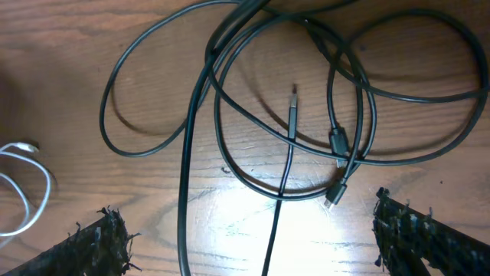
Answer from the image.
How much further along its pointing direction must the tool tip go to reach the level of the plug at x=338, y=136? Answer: 129 millimetres.
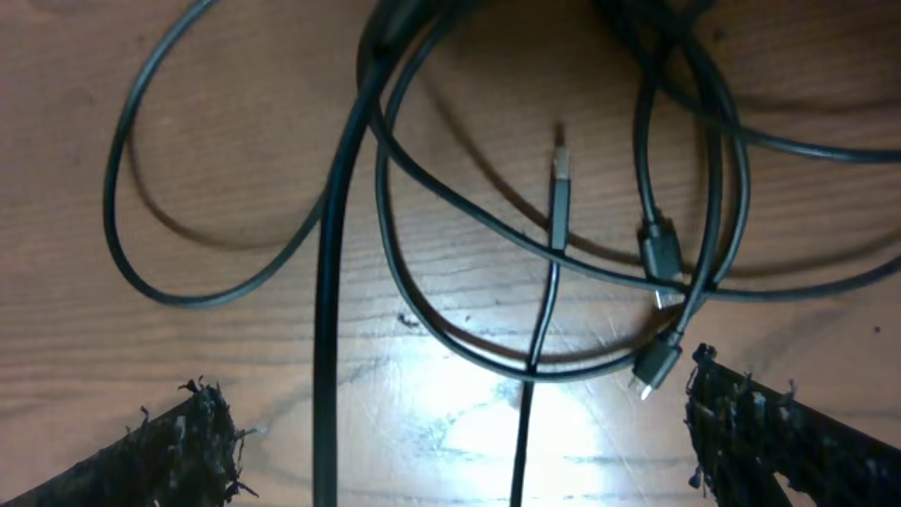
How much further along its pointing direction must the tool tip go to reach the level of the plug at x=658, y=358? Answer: 77 millimetres.
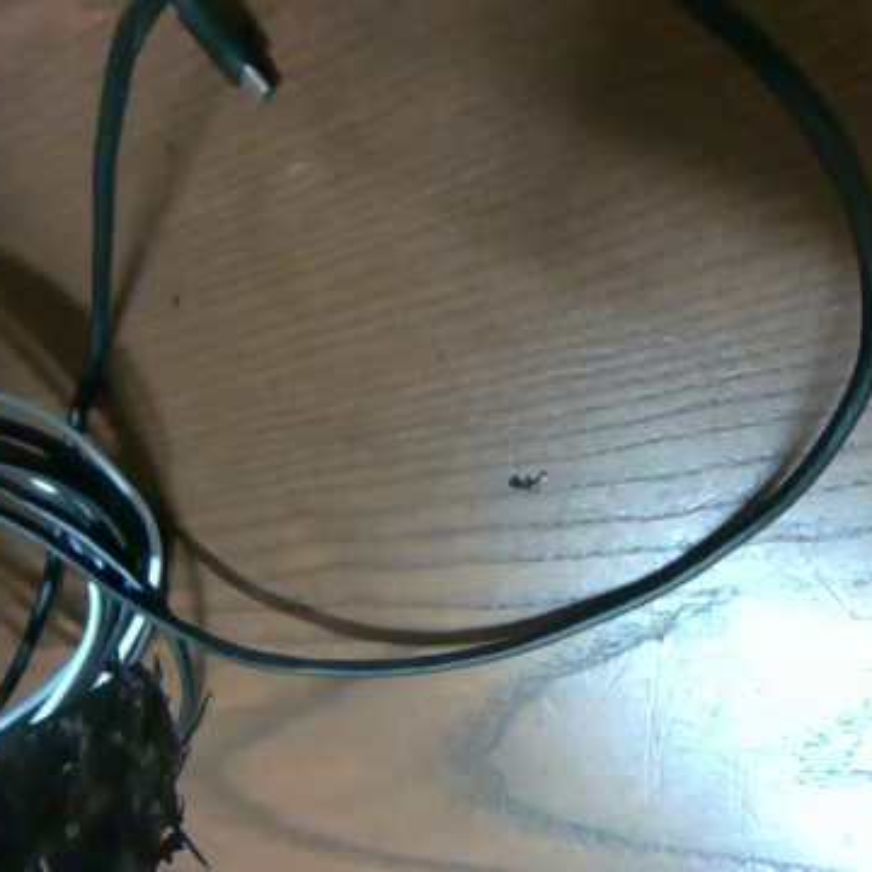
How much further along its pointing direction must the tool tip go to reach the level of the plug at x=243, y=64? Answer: 137 millimetres.
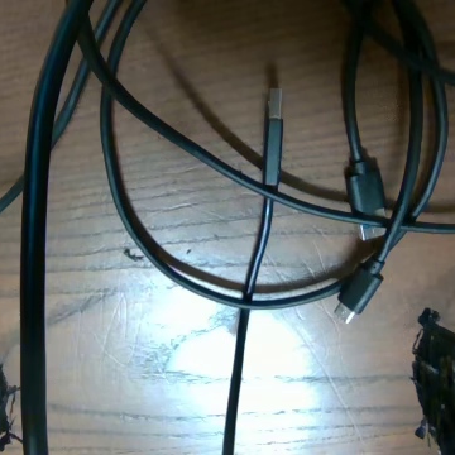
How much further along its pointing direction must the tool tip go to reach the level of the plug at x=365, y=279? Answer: 82 millimetres.
